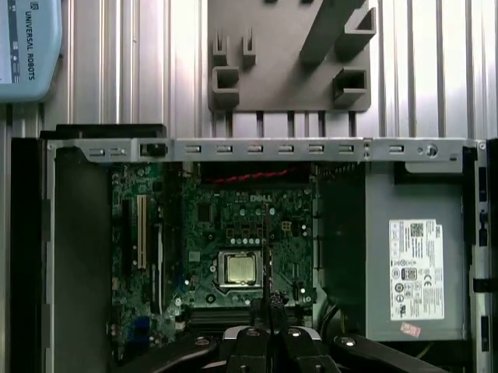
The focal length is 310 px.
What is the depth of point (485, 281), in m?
0.229
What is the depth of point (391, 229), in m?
0.237
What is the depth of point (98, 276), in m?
0.336
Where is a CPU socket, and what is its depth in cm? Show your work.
Pixel: (239, 267)
Opposite edges: (240, 250), (240, 287)
Apparent size = 287 - 250 = 37 px
Physical size ~ 4.5 cm
Depth = focal length * physical size / apparent size = 310 * 4.5 / 37 = 37.7 cm
